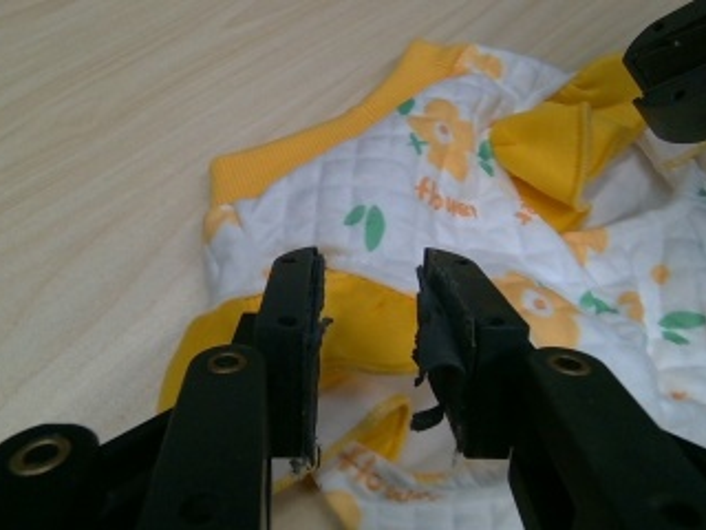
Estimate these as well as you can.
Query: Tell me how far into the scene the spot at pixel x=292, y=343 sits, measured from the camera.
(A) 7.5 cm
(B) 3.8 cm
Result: A
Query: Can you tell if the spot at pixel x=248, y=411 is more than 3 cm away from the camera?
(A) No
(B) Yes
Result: B
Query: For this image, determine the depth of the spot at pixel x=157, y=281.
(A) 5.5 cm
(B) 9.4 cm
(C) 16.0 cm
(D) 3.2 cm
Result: C
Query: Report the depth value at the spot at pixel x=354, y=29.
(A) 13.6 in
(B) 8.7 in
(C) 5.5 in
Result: B
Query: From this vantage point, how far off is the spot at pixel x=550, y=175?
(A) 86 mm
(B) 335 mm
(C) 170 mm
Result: C
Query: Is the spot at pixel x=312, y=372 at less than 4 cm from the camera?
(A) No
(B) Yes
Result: A
